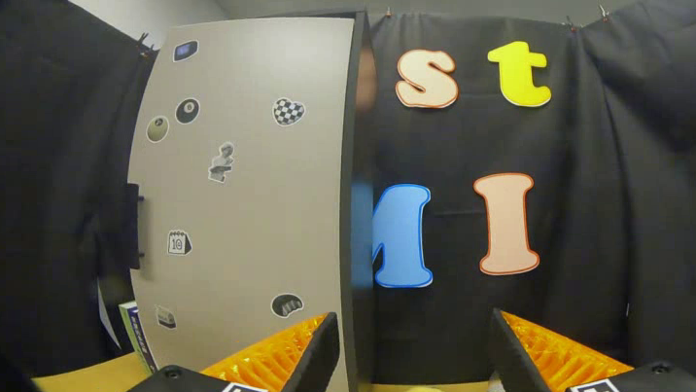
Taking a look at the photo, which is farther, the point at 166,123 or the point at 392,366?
the point at 392,366

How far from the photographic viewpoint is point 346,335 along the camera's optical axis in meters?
0.36

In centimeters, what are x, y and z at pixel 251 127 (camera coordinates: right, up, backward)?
(-13.2, 10.2, -40.2)

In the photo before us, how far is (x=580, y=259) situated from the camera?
60.9 centimetres

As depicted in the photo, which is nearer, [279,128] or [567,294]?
[279,128]

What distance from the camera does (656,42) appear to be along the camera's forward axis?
1.388 feet

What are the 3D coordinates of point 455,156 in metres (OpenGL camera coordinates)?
(0.260, 0.112, -0.734)

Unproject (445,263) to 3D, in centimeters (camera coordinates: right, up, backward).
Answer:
(22.7, -18.5, -71.5)

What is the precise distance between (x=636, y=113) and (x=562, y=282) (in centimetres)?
54.0

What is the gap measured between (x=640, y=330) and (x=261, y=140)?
89.4 cm

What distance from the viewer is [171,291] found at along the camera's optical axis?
0.43m

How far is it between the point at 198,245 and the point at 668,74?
1.04m

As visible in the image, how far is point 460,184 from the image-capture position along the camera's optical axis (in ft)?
2.38

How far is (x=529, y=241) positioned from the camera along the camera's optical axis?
26.52 inches

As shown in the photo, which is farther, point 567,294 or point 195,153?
point 567,294

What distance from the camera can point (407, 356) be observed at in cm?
71.9

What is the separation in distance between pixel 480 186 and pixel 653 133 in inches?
18.96

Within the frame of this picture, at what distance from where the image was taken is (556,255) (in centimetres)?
64.7

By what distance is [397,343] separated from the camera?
72.6 centimetres

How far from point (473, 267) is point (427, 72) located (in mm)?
585

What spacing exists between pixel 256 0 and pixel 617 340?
91.76 inches
